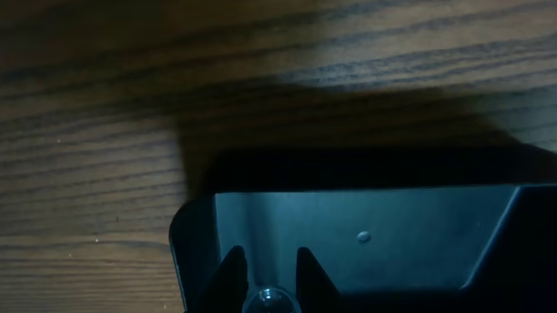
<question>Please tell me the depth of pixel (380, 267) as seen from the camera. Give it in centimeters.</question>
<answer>18.1 cm</answer>
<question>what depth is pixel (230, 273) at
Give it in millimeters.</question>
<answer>77 mm</answer>
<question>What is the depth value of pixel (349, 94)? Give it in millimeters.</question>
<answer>127 mm</answer>
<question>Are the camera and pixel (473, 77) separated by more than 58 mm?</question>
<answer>yes</answer>
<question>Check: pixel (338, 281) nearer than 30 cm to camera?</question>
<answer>yes</answer>
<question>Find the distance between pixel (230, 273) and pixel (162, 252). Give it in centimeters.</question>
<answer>10.1 cm</answer>
